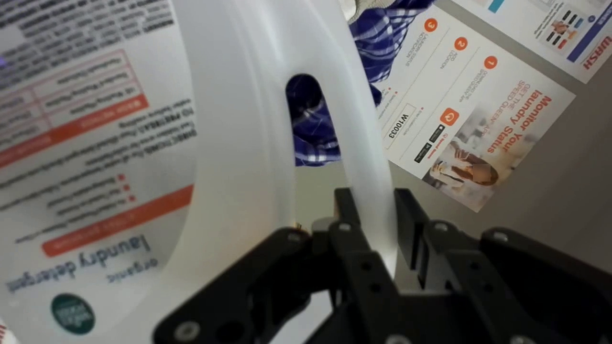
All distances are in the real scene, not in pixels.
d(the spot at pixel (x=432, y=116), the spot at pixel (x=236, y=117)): 93.3 centimetres
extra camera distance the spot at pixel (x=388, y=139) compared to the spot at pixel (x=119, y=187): 88.0 centimetres
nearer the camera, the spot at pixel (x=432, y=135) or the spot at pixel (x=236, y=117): the spot at pixel (x=236, y=117)
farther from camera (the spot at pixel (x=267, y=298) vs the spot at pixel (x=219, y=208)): the spot at pixel (x=219, y=208)
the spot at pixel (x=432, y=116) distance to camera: 98.2 centimetres
